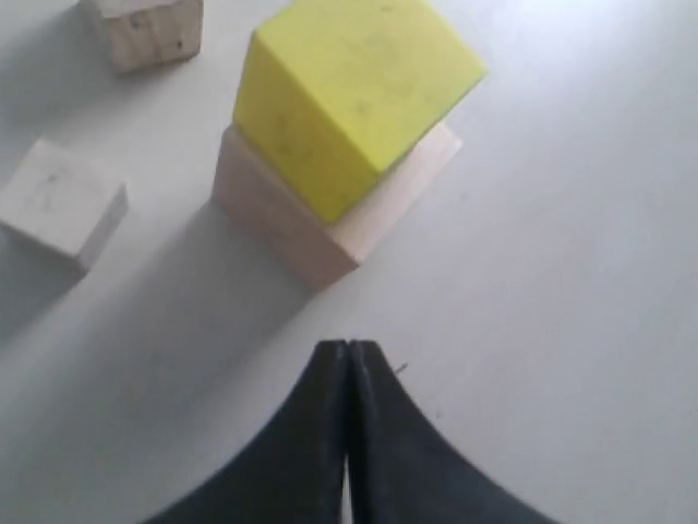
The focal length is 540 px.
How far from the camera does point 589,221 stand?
367 millimetres

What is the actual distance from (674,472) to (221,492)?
367 millimetres

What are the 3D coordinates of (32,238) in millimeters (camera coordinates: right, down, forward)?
(-134, 0, 230)

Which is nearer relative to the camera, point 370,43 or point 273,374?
point 370,43

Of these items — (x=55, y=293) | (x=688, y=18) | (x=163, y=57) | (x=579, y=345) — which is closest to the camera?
(x=55, y=293)

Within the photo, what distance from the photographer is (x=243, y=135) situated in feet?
0.719

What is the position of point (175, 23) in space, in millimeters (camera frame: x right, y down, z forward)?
(-88, -109, 277)

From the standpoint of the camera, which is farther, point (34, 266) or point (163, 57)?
point (163, 57)

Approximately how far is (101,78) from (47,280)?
0.112 metres

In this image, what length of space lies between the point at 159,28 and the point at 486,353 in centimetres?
25.3

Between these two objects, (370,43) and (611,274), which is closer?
(370,43)

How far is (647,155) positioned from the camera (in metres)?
0.397

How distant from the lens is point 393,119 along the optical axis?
0.574ft

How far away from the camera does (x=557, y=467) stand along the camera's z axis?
31.3 centimetres

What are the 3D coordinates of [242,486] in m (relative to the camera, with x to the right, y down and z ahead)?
(-0.013, 0.030, 0.065)

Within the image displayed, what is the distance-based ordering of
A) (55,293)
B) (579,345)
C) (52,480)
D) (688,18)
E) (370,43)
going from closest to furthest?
(370,43) < (52,480) < (55,293) < (579,345) < (688,18)

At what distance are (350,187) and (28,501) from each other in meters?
0.198

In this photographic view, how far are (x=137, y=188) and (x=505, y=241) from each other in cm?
22.1

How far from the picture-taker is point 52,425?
245mm

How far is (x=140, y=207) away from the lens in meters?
0.282

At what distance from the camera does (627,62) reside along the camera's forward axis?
16.34 inches

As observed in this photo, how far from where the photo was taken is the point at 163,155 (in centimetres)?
29.3

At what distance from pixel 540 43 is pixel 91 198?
0.322 metres
